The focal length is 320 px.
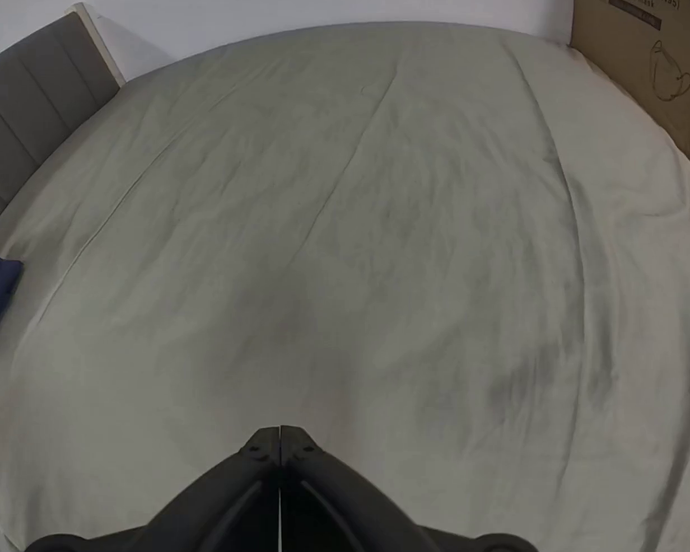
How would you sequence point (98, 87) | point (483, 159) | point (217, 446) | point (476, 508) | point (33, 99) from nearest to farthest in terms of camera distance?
point (476, 508)
point (217, 446)
point (483, 159)
point (33, 99)
point (98, 87)

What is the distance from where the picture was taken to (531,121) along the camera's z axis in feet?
1.126

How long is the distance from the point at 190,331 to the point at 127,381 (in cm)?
6.3

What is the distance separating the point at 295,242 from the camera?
0.251 meters

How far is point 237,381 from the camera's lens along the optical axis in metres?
0.187

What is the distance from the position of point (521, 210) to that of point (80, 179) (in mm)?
615

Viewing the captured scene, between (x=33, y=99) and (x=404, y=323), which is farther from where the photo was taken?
(x=33, y=99)

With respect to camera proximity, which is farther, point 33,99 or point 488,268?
point 33,99

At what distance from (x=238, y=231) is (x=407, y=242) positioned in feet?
0.466

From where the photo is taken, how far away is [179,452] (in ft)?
0.519

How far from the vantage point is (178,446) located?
161 mm

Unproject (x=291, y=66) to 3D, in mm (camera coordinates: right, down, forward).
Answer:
(-81, -399, 517)

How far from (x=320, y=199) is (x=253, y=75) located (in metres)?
0.415

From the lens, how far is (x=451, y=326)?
7.87 inches

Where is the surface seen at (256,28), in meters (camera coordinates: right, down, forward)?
(-0.218, -0.756, 0.752)

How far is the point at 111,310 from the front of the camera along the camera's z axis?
0.740 feet

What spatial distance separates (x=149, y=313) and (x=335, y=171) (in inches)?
8.42

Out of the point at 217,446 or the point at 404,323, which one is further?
the point at 404,323

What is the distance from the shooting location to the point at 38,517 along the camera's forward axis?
0.112 meters

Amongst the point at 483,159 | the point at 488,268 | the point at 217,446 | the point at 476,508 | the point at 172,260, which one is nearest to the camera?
the point at 476,508

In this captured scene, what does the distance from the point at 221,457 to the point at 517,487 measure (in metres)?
0.175

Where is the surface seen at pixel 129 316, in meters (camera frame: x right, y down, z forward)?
(-0.178, 0.032, 0.220)

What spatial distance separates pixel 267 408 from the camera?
17.6 centimetres
